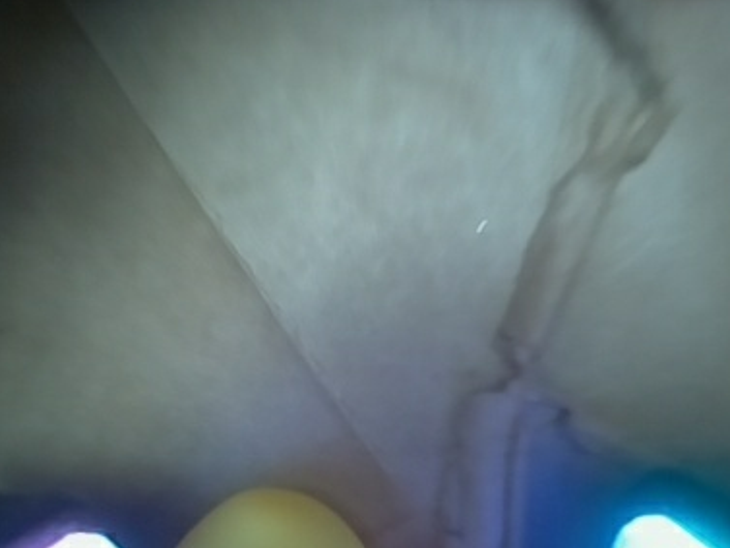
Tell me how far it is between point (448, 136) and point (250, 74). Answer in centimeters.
That's roughly 3.2 cm.
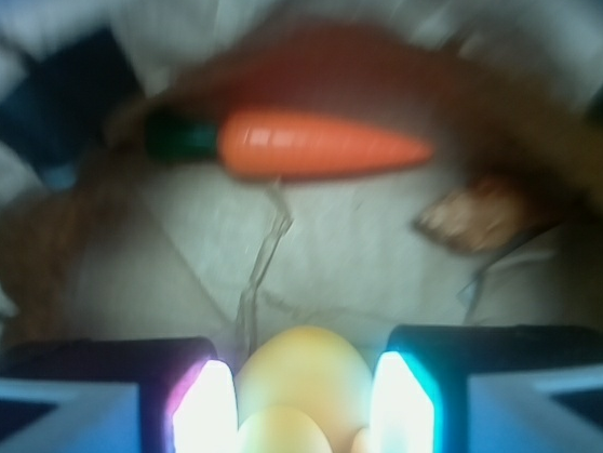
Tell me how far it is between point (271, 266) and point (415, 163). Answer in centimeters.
That's roughly 8.6 cm.
